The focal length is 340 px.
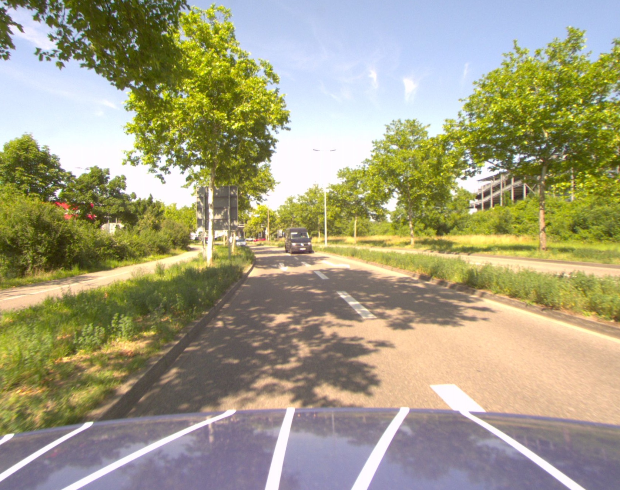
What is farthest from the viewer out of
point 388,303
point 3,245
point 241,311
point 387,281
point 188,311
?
point 3,245

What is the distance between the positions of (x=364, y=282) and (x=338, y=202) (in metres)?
39.3

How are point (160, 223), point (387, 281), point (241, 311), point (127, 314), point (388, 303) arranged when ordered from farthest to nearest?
point (160, 223)
point (387, 281)
point (388, 303)
point (241, 311)
point (127, 314)

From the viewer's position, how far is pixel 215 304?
7.77 metres

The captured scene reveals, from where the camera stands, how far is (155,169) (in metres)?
17.8

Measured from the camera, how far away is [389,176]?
107 feet

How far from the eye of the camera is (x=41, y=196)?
2335 cm

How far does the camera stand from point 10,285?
38.8 feet

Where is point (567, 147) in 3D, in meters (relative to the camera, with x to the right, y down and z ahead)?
(14.76, -5.59, 20.14)

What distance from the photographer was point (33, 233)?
13925mm

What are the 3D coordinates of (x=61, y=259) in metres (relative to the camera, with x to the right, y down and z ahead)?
(-12.05, 0.68, 15.69)

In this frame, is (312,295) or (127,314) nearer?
(127,314)

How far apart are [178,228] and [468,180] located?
112 feet

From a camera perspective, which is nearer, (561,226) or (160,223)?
(561,226)

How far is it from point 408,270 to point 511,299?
576 centimetres

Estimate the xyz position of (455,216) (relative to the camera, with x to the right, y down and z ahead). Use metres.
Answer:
(31.41, -6.19, 74.65)

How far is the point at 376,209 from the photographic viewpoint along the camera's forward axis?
48068 millimetres

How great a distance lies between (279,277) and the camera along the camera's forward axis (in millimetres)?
13910

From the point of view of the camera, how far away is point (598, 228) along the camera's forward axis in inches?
1295

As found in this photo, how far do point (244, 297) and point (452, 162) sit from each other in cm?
1681

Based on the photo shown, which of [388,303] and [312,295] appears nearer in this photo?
[388,303]

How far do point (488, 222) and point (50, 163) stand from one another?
5152 centimetres

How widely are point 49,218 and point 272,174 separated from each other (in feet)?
67.0
